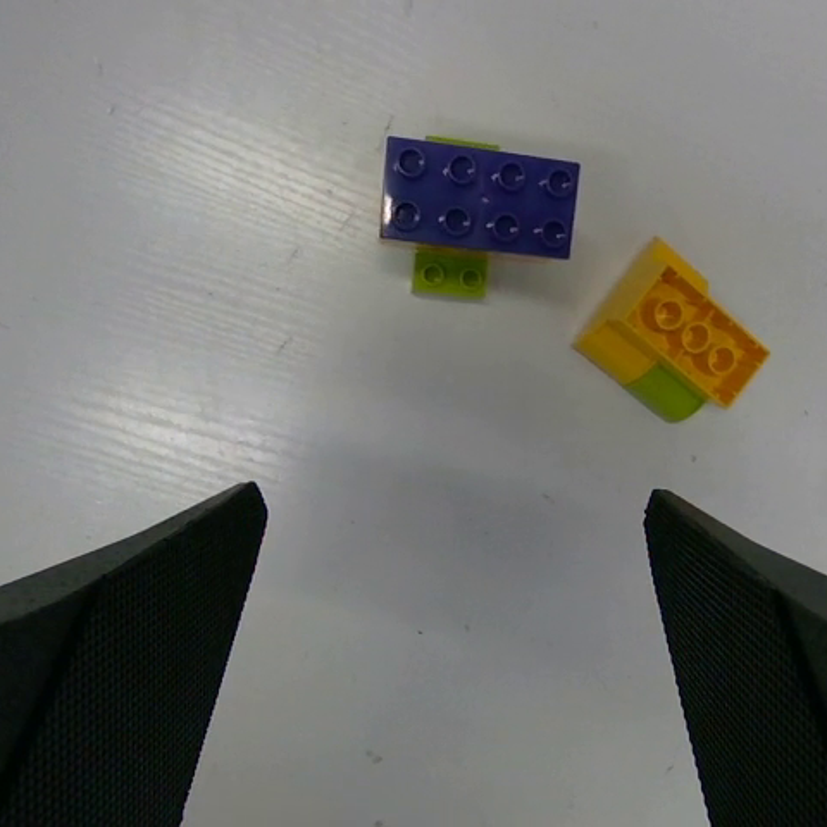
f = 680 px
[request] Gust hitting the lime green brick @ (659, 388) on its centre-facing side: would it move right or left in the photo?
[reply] Right
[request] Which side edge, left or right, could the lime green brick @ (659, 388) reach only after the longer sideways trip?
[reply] Left
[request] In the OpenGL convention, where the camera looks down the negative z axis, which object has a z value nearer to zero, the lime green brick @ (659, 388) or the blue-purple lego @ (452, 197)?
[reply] The blue-purple lego
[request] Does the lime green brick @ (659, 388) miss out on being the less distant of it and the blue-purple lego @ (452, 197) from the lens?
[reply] Yes
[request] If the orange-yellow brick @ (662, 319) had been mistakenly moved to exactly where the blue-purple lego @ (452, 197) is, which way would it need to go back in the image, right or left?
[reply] Right
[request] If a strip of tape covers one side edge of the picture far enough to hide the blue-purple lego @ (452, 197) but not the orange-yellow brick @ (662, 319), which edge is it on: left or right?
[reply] Left
